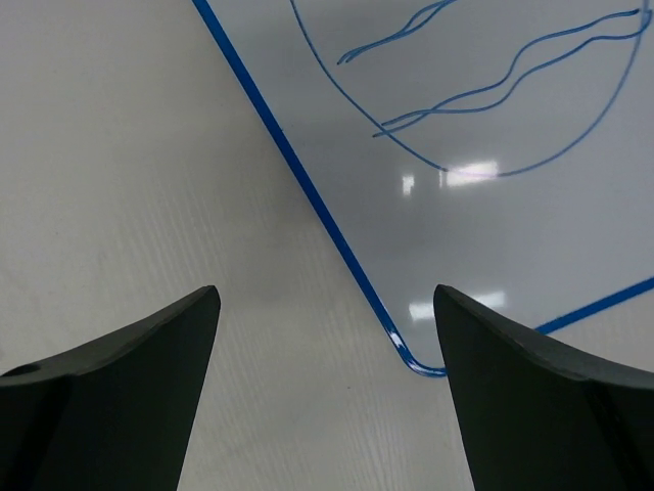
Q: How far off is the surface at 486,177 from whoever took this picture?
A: 197 mm
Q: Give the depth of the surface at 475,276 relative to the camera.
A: 210 mm
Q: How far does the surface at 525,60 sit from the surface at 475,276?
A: 106 mm
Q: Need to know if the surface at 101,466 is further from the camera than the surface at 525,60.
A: Nope
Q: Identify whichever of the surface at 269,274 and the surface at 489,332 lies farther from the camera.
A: The surface at 269,274
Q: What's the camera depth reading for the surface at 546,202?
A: 198 mm
